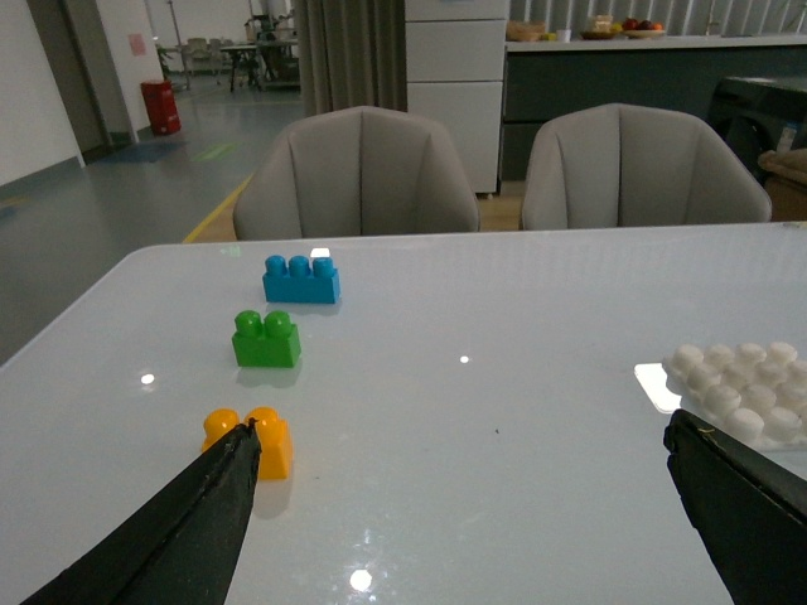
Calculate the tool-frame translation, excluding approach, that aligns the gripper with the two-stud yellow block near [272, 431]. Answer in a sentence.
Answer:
To line the gripper up with the two-stud yellow block near [272, 431] in its own frame, it should move 11.1 cm to the left and 21.2 cm down.
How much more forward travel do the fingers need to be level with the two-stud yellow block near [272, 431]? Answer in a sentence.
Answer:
The forward offset of the two-stud yellow block near [272, 431] from the gripper's fingertips along the approach axis is 21.8 cm.
